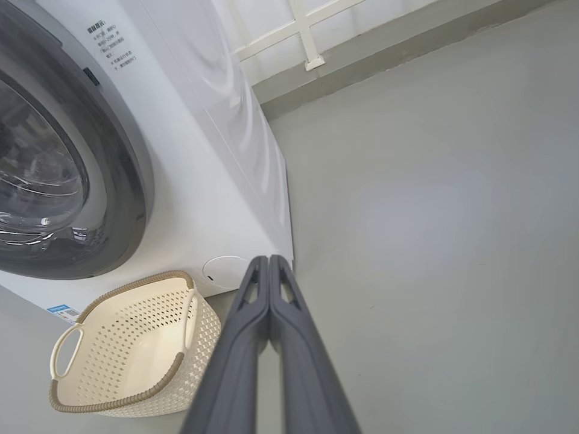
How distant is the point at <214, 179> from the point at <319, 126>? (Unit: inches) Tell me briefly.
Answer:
Measured in 3D, the distance from the point at <319, 126> to the point at <214, 179> is 24.1in.
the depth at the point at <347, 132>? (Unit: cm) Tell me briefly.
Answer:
The point at <347, 132> is at a depth of 84.3cm.
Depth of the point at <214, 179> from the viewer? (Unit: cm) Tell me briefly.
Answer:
The point at <214, 179> has a depth from the camera of 39.3cm.
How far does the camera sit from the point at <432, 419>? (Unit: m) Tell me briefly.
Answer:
Seen from the camera, the point at <432, 419> lies at a depth of 0.341m.
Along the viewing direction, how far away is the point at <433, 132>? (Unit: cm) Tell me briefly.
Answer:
From the lens, the point at <433, 132> is about 69.8cm away.
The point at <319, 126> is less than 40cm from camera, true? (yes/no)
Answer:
no
